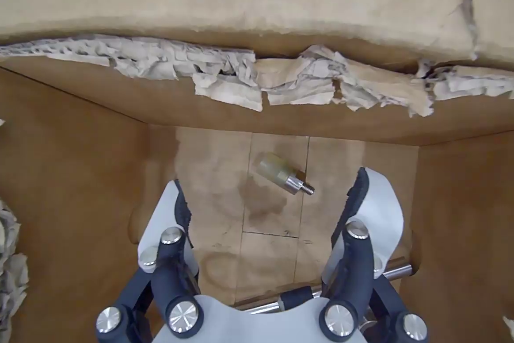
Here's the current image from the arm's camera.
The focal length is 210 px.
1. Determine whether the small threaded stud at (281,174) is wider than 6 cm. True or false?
False.
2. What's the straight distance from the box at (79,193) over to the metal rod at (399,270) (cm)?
29.1 cm.
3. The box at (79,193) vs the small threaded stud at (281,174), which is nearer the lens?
The box.
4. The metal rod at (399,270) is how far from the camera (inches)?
8.2 in.
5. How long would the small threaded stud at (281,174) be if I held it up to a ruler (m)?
0.070 m.
